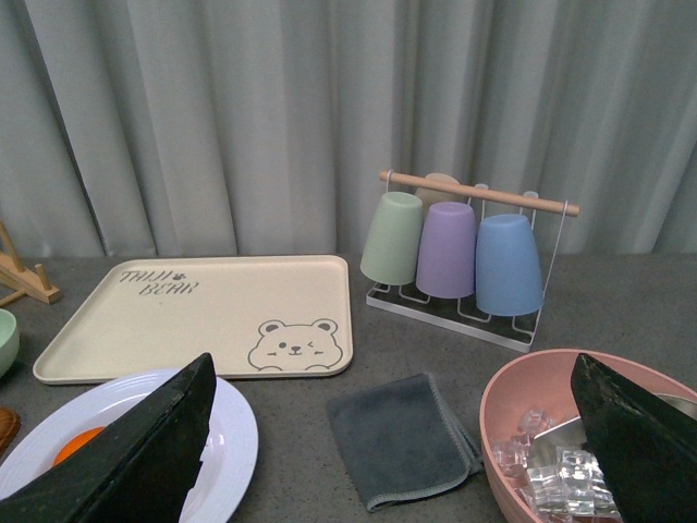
To line up sideways with the plate located at (229,457), should the gripper move to the left or to the right?
(A) left
(B) right
A
Horizontally speaking, would a leftward step take the gripper toward the pink bowl located at (534,381)?
(A) Yes
(B) No
B
In the picture, would the grey cloth located at (405,447) be moved right or left to get to the pink bowl located at (534,381)?
(A) right
(B) left
A
